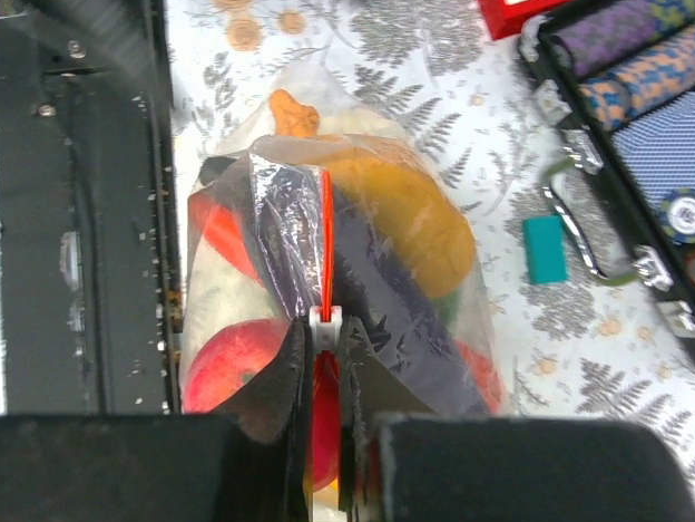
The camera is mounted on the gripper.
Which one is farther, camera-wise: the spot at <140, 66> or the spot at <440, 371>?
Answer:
spot at <140, 66>
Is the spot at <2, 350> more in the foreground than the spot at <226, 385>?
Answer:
Nope.
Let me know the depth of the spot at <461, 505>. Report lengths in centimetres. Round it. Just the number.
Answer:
3
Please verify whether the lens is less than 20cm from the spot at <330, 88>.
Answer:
Nope.
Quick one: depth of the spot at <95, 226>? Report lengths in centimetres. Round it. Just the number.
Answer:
36
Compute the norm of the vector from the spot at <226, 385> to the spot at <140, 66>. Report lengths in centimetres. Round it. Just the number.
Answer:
32
